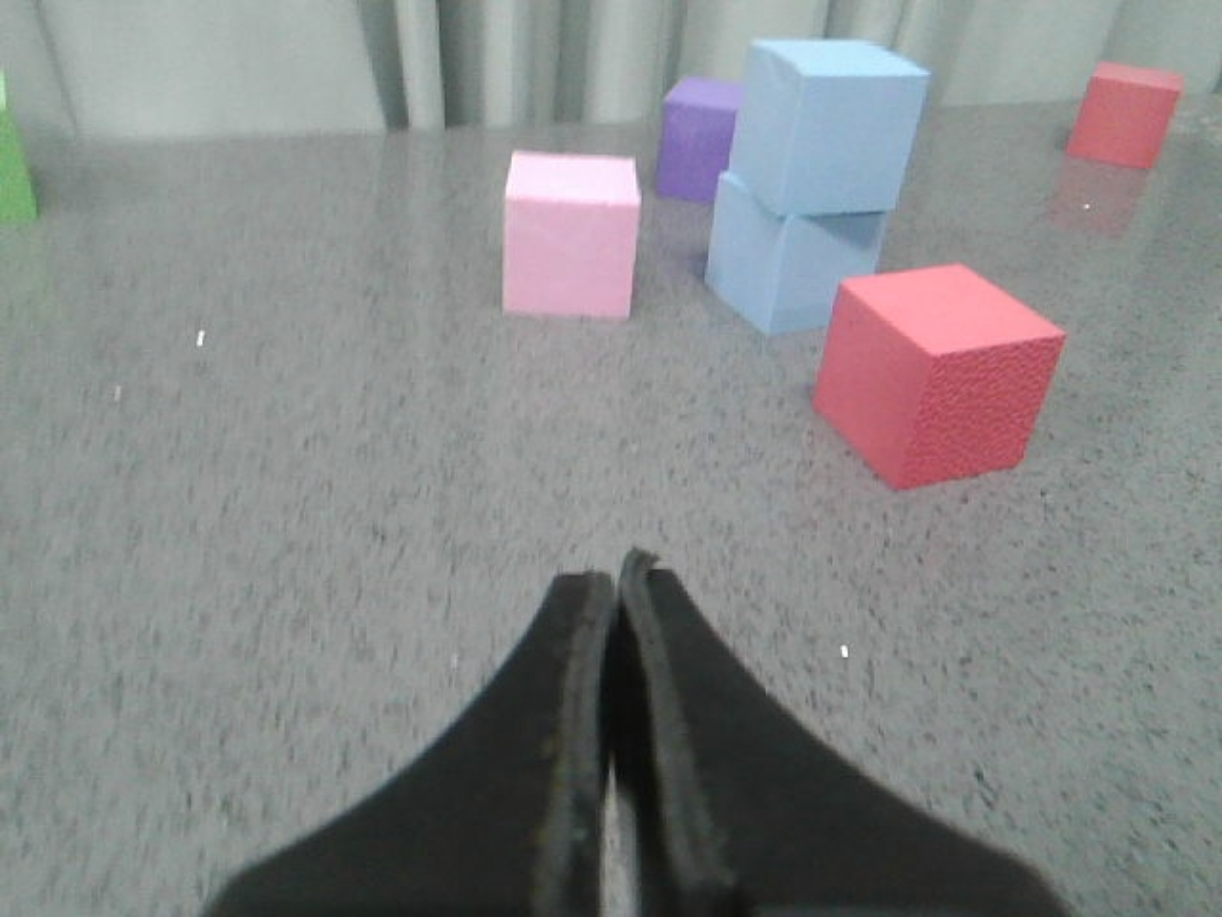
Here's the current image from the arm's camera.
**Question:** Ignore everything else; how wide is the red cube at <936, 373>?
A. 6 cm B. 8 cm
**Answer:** B

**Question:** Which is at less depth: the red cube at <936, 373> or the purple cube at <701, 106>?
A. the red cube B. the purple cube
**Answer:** A

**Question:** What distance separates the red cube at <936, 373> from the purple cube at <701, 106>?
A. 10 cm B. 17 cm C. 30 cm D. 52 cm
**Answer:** C

